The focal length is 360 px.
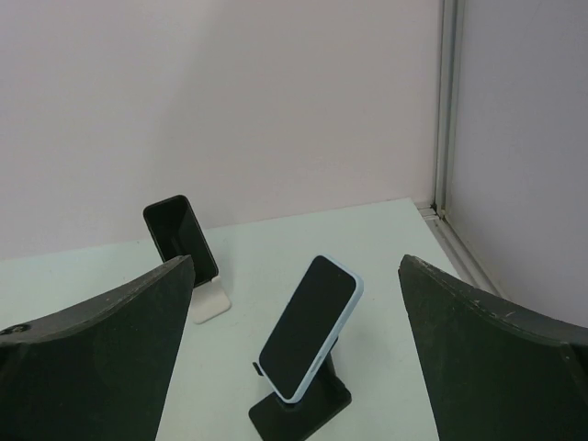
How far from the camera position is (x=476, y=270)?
0.615 metres

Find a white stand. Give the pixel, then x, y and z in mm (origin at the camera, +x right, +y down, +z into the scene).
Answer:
(209, 301), at (-150, 133, 612)

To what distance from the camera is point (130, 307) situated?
0.315 ft

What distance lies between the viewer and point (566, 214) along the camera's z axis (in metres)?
0.415

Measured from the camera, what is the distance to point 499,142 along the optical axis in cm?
53.4

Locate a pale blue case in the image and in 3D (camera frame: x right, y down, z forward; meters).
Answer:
[308,327], at (0.010, 0.106, 0.368)

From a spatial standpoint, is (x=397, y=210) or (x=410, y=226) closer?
(x=410, y=226)

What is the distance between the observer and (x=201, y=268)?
581 mm

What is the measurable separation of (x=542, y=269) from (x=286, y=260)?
406mm

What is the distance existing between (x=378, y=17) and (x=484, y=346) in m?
0.651

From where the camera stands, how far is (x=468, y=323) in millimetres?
90

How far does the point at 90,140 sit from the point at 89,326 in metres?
0.747

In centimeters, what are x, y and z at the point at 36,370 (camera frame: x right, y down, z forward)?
(-4.6, 2.6, 6.2)

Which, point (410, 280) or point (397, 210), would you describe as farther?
point (397, 210)

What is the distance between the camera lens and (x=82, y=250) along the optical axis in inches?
32.72

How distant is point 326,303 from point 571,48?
1.213 ft

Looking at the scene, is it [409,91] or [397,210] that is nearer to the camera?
[409,91]

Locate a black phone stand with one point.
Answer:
[299,406]

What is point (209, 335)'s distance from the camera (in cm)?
55.7

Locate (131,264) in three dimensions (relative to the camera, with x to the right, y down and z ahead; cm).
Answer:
(-35.1, 8.6, 75.6)
